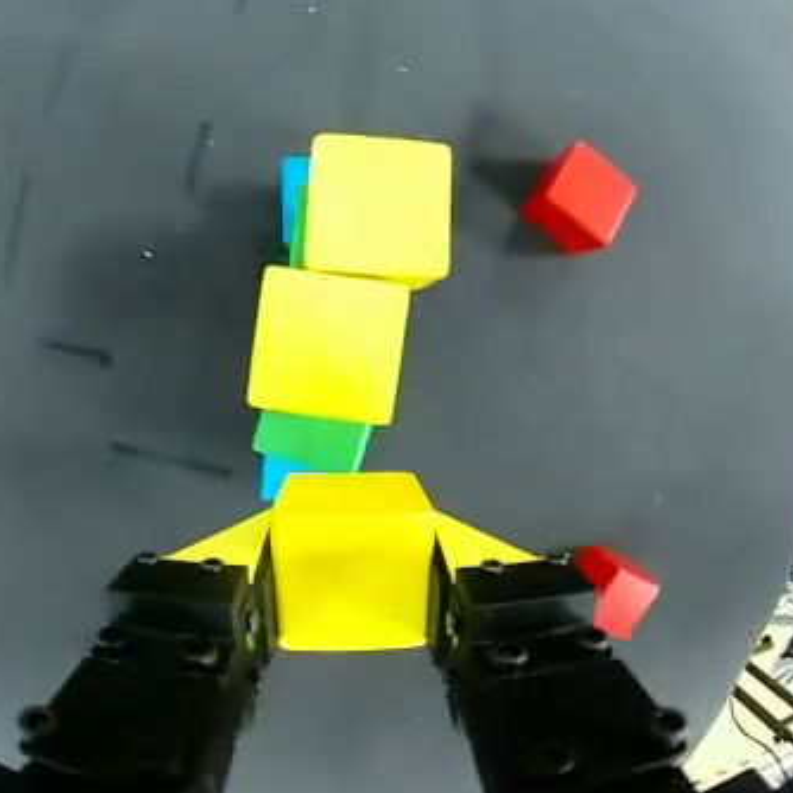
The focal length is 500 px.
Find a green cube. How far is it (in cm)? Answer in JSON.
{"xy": [324, 447], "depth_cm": 13.1}
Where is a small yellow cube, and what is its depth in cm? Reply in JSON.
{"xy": [331, 331], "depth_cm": 10.3}
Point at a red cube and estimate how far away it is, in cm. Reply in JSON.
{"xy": [578, 205], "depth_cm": 16.5}
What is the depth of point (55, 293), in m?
0.189
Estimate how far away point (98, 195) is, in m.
0.190
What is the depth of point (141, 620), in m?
0.064
